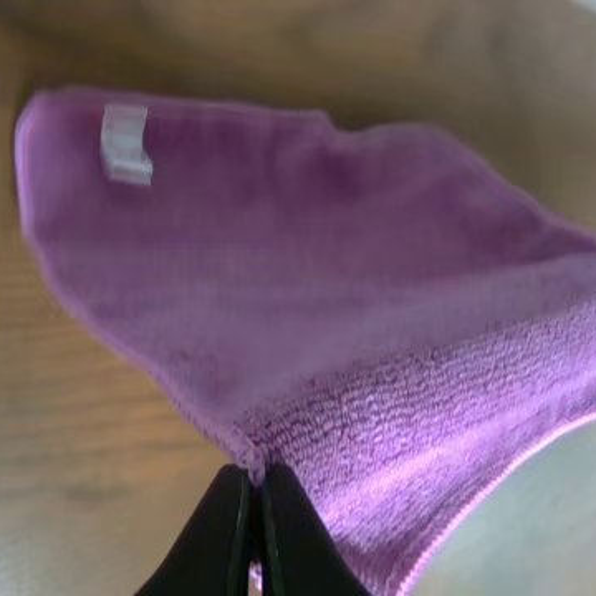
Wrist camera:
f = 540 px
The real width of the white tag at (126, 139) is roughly 2 cm.
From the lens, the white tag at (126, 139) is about 26 cm away.
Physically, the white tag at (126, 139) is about 4 cm in length.
